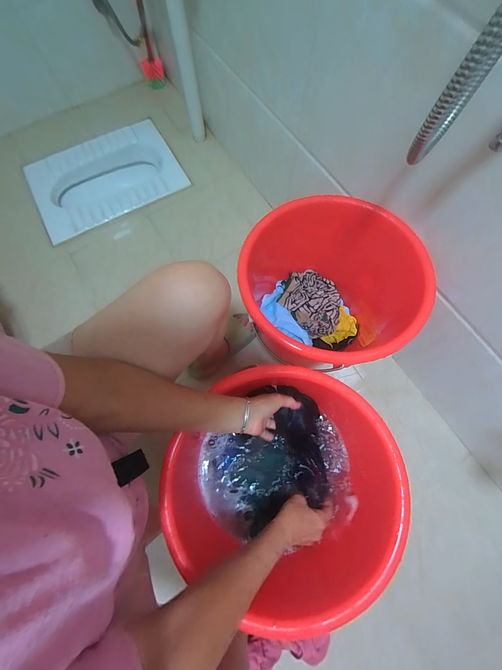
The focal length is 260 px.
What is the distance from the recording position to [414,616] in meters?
0.63

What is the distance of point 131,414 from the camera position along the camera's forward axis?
313 mm

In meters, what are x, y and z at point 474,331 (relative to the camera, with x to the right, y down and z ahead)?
(0.440, -0.008, 0.508)

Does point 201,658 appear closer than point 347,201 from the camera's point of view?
Yes

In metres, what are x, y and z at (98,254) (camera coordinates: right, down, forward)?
(-0.566, -0.298, 0.945)

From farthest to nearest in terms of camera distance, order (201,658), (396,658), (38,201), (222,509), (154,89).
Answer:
(154,89) → (38,201) → (396,658) → (222,509) → (201,658)

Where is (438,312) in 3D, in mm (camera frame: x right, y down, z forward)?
(433, -51, 597)

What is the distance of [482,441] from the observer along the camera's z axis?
0.64m

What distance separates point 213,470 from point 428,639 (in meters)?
0.68

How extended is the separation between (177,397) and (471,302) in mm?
558

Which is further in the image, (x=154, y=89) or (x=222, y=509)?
(x=154, y=89)

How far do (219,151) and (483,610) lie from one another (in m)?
1.65

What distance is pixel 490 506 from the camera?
2.195ft

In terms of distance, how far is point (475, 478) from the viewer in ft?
2.27

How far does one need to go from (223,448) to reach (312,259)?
52.9cm

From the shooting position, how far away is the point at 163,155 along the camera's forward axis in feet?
3.46

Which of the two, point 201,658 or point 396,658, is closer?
point 201,658

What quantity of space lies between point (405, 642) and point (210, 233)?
4.326 feet

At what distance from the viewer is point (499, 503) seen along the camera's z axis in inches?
26.40

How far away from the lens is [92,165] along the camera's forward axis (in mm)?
1063

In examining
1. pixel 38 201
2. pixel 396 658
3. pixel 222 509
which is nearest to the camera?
pixel 222 509

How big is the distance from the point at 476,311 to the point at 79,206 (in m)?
1.28

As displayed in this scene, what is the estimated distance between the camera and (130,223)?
0.94 metres
